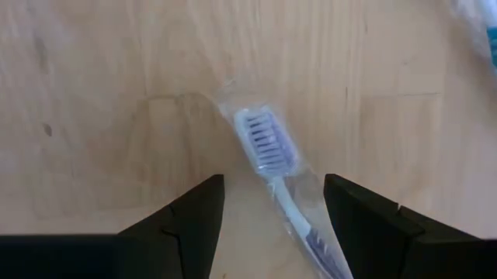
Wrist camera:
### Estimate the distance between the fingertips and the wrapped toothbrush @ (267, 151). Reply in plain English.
From the fingertips, the distance to the wrapped toothbrush @ (267, 151) comes to 0.015 meters.

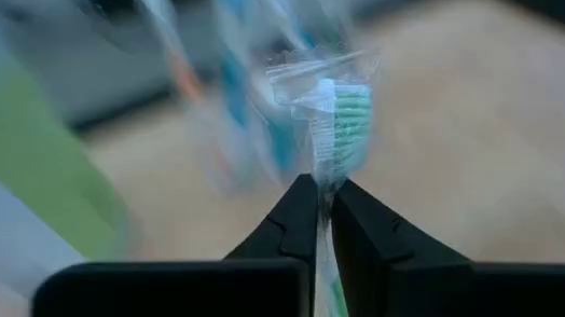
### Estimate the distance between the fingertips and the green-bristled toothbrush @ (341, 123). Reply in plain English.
From the fingertips, the distance to the green-bristled toothbrush @ (341, 123) comes to 0.023 meters.

